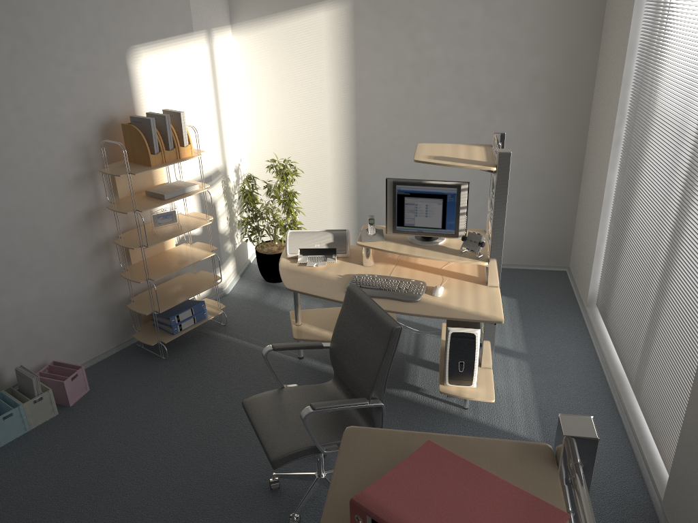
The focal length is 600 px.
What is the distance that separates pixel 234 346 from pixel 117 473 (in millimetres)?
1337

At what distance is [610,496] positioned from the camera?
310 cm

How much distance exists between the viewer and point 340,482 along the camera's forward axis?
1271mm

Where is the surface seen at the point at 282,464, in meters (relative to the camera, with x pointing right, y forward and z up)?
(-0.29, 2.67, -0.90)

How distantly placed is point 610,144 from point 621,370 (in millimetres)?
1582

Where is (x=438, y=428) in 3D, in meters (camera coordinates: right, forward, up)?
(0.53, 3.61, -1.00)

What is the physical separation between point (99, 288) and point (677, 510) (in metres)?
3.71

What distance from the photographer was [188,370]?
4221 mm

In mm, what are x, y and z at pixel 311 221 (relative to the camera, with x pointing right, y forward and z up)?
(-360, 5749, 379)

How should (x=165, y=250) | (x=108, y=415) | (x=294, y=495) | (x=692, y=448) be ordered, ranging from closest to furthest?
1. (x=692, y=448)
2. (x=294, y=495)
3. (x=108, y=415)
4. (x=165, y=250)

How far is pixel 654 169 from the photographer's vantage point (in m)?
3.57

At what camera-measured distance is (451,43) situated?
4.89 m

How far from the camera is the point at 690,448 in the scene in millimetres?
2695

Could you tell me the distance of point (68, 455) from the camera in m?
3.48

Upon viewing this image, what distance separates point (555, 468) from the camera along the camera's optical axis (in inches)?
50.9

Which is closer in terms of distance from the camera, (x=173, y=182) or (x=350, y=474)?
(x=350, y=474)

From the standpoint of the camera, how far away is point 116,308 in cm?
440

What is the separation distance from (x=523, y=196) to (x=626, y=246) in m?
1.43

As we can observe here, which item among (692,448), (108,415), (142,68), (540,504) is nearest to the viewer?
(540,504)

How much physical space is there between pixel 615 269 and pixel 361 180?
90.4 inches

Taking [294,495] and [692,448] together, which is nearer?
[692,448]

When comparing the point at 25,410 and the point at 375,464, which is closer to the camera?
the point at 375,464

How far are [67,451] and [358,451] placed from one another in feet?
9.20
